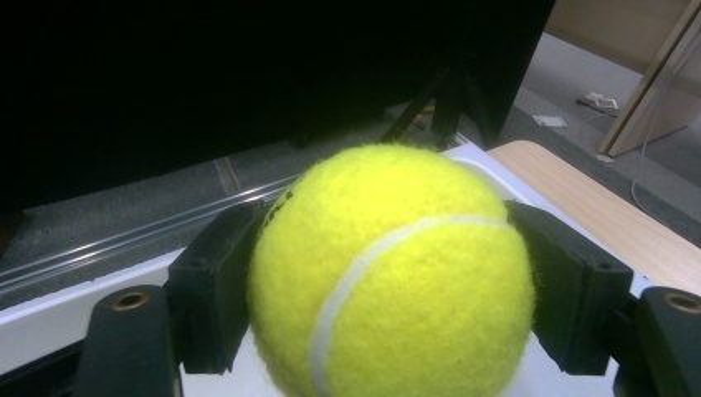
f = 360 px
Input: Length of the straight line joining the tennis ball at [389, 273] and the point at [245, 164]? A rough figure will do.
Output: 138 centimetres
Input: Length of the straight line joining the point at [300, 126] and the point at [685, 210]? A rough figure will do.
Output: 139 centimetres
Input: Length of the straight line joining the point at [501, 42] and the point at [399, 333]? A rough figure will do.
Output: 128 centimetres
